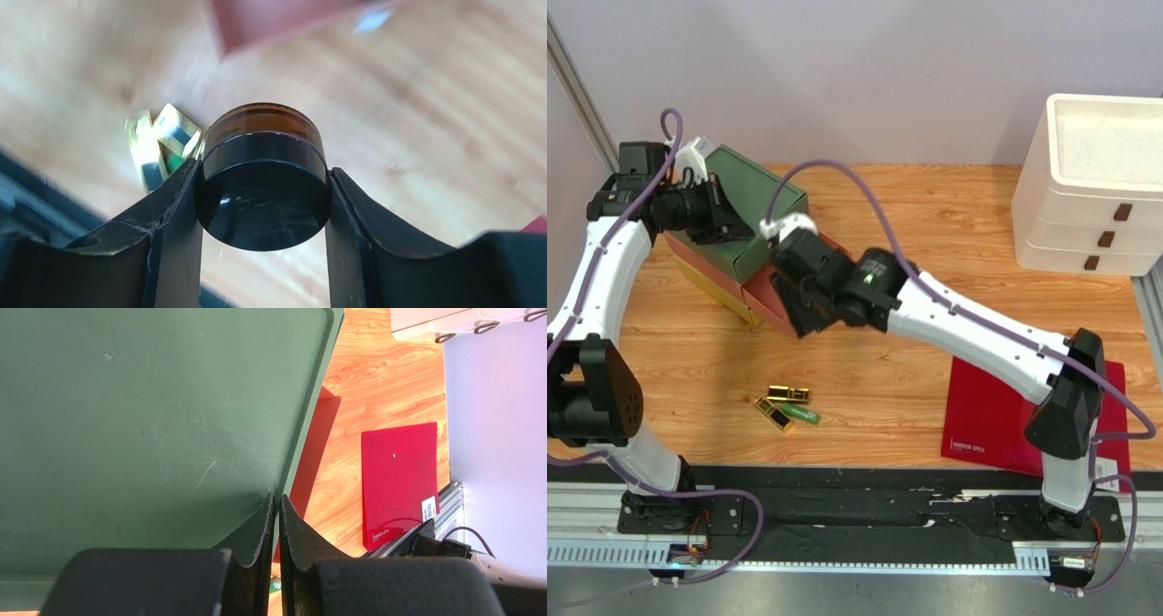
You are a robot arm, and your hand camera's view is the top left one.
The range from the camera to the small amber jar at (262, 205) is 0.127 m.
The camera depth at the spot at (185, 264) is 0.100 m.
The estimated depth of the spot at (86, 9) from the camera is 0.335 m.
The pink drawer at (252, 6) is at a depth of 0.331 m.
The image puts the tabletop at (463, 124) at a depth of 0.348 m.
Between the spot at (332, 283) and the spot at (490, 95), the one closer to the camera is the spot at (332, 283).
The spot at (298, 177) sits 0.121 m from the camera.
